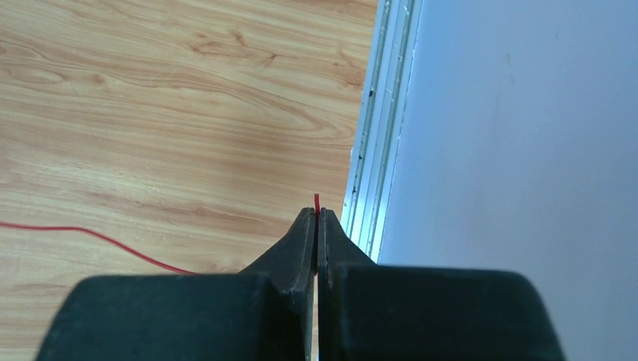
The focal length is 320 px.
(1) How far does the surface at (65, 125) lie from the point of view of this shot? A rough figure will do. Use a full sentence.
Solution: The distance from the camera to the surface at (65, 125) is 30 centimeters.
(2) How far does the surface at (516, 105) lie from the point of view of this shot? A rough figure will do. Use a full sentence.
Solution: The distance from the camera to the surface at (516, 105) is 23 centimeters.
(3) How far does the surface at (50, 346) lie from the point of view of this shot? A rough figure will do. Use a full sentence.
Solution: The distance from the camera to the surface at (50, 346) is 3 centimeters.
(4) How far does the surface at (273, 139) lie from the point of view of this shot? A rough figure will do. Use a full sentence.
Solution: The distance from the camera to the surface at (273, 139) is 34 centimeters.
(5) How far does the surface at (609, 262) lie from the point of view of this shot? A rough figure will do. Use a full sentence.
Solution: The distance from the camera to the surface at (609, 262) is 15 centimeters.
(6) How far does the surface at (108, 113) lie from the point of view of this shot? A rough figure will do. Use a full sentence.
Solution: The distance from the camera to the surface at (108, 113) is 31 centimeters.
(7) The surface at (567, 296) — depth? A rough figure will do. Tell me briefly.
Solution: The camera depth at the surface at (567, 296) is 17 centimeters.
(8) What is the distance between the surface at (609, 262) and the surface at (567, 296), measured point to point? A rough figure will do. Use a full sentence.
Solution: The surface at (609, 262) and the surface at (567, 296) are 3 centimeters apart.
